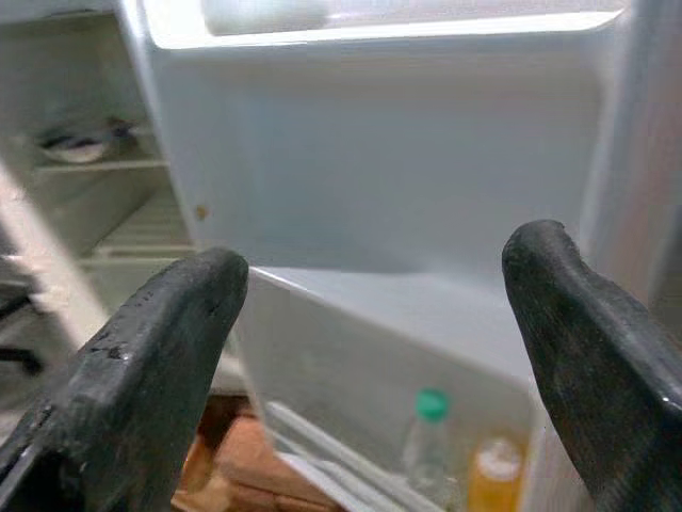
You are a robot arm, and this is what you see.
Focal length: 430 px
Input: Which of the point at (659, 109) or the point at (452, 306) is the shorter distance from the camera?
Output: the point at (659, 109)
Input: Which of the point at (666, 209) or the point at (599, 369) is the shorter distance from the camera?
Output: the point at (599, 369)
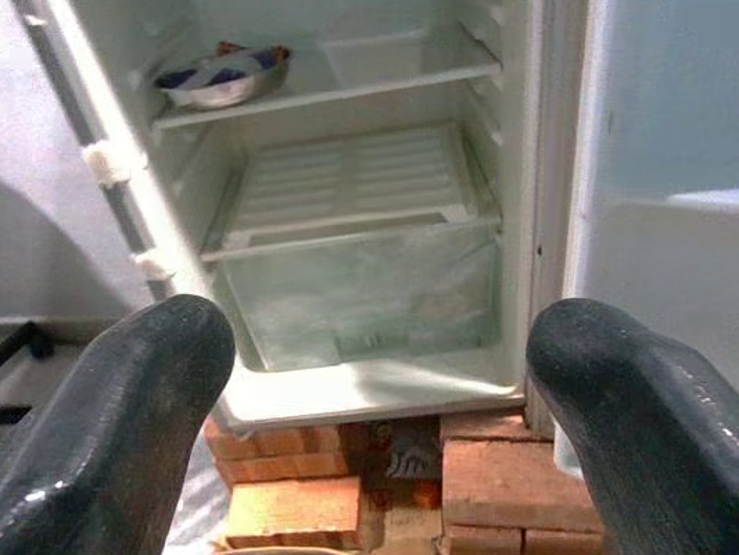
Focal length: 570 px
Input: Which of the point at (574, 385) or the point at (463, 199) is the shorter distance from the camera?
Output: the point at (574, 385)
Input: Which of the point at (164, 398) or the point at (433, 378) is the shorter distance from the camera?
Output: the point at (164, 398)
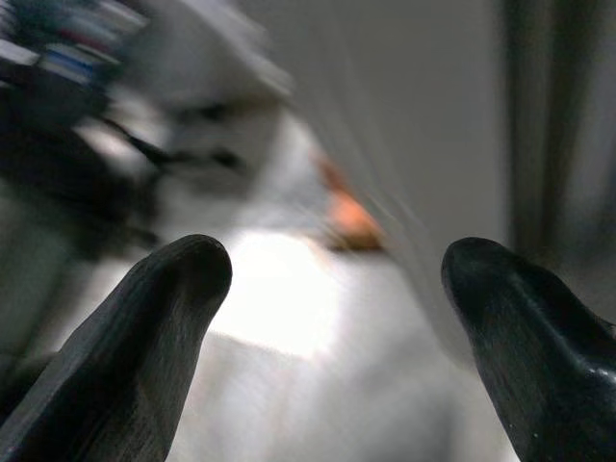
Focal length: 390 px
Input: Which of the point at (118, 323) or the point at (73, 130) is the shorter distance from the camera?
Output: the point at (118, 323)
